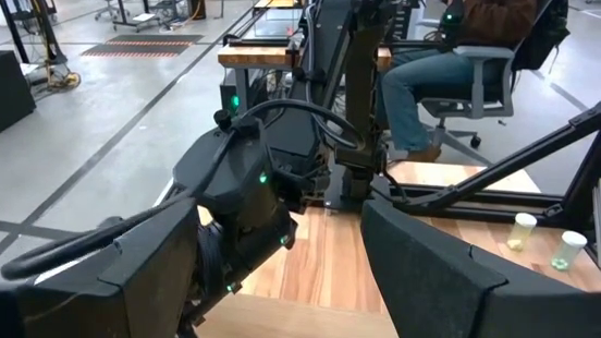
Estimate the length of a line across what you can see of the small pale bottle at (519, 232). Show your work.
Physical size: about 6.6 cm
Opposite edges: (511, 249), (529, 214)
Size in the image = sqrt((529 - 511)^2 + (249 - 214)^2) = 39 px
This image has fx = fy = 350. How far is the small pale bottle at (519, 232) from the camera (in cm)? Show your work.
Depth = focal length * physical size / size in the image = 350 * 6.6 / 39 = 59.2 cm
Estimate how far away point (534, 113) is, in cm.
266.3
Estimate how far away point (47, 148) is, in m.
2.636
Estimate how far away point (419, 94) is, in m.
1.552
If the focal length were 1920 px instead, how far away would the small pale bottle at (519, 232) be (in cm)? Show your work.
Depth = focal length * physical size / size in the image = 1920 * 6.6 / 39 = 324.9 cm
